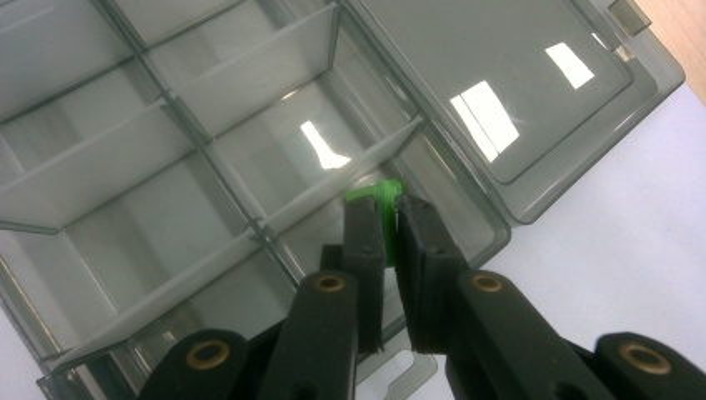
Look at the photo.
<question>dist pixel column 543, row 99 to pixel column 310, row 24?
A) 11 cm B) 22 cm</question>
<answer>A)</answer>
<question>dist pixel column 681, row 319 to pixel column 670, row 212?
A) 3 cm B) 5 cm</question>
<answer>B)</answer>
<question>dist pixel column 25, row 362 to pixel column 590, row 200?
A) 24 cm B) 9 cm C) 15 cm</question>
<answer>A)</answer>
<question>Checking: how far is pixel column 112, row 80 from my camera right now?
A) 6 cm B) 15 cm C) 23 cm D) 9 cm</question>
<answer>B)</answer>
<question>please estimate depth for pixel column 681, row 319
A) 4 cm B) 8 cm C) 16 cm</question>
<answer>C)</answer>
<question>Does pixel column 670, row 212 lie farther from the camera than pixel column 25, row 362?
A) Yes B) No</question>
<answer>A)</answer>
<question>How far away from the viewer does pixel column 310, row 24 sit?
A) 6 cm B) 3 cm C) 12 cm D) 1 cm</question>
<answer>C)</answer>
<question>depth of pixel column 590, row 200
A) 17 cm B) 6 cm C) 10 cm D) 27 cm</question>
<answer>A)</answer>
